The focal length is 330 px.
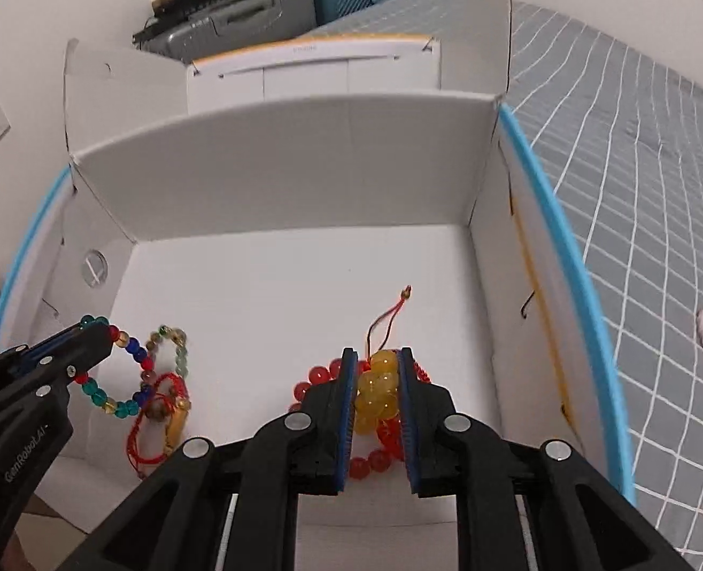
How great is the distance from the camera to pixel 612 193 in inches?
11.10

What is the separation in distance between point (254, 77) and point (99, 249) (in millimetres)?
285

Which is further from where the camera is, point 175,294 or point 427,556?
point 175,294

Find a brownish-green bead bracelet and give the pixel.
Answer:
[177, 337]

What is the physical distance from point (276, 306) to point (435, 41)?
37.1cm

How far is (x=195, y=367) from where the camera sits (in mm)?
221

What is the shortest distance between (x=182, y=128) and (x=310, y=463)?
0.706 feet

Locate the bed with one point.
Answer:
(664, 209)

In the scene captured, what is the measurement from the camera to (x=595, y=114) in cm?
39.3

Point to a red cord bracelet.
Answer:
(156, 428)

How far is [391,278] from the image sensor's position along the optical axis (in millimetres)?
242

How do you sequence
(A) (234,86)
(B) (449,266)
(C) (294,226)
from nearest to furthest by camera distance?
(B) (449,266), (C) (294,226), (A) (234,86)

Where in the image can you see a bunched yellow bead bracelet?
(377, 396)

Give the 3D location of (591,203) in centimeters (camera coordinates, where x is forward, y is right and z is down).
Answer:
(27.3, 25.1, -8.6)

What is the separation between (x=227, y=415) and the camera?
0.658ft

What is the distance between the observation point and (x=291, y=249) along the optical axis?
0.867 feet

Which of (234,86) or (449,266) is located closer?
(449,266)

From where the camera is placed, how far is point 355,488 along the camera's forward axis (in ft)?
0.559

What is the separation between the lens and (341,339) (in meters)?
0.221

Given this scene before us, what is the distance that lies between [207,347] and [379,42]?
39.1cm

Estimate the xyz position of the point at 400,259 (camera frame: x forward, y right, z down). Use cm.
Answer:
(24.9, 3.7, -2.0)
